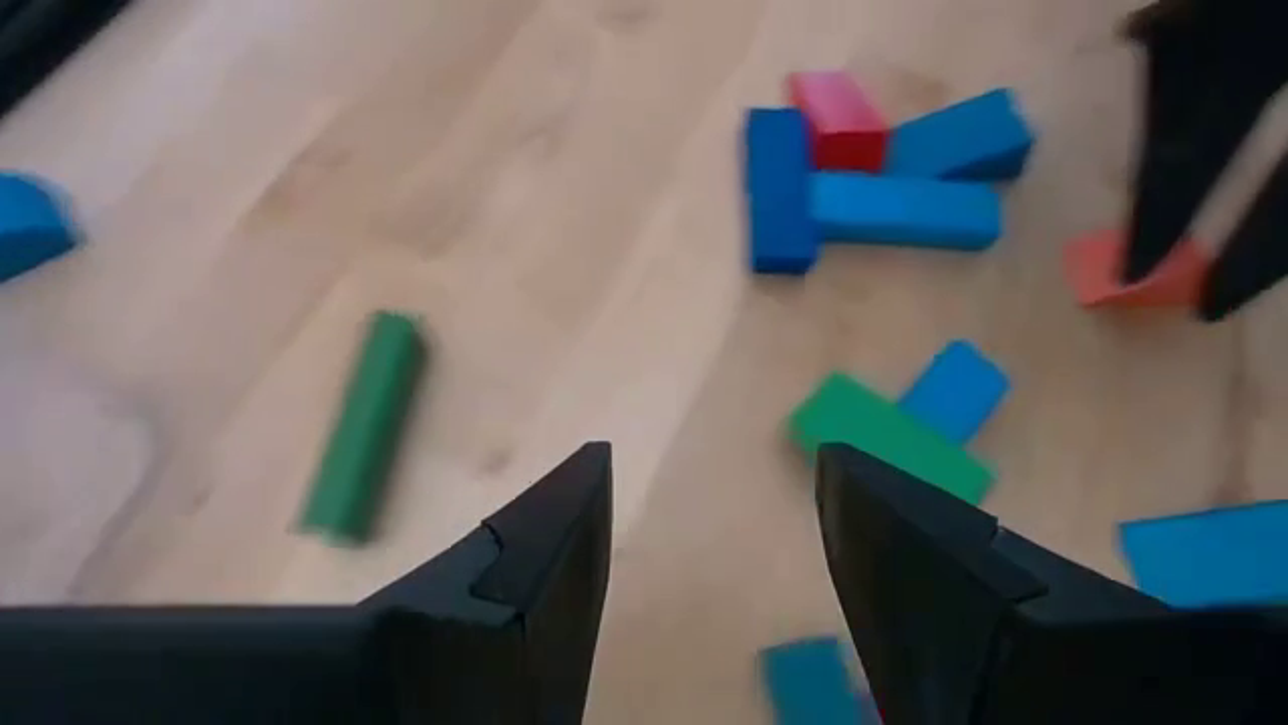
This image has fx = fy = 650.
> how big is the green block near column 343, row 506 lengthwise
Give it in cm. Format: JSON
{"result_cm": 7.2}
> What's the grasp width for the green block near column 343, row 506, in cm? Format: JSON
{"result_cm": 2.1}
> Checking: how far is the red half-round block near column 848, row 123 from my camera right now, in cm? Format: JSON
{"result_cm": 25.8}
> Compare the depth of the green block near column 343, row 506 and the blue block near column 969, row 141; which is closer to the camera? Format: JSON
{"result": "green block"}
